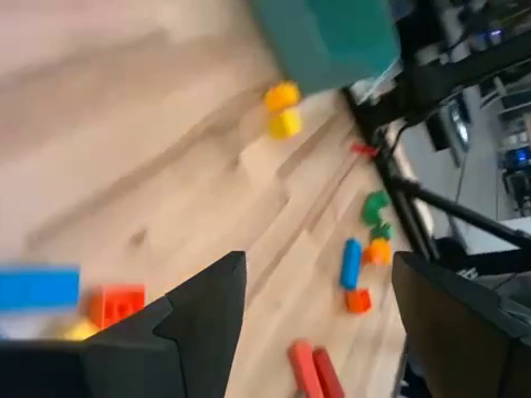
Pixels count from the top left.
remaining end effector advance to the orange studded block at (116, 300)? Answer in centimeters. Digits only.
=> 11
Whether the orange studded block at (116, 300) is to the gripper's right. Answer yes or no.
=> No.
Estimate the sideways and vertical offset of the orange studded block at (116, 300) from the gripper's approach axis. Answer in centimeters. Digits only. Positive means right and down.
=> [-13, 9]
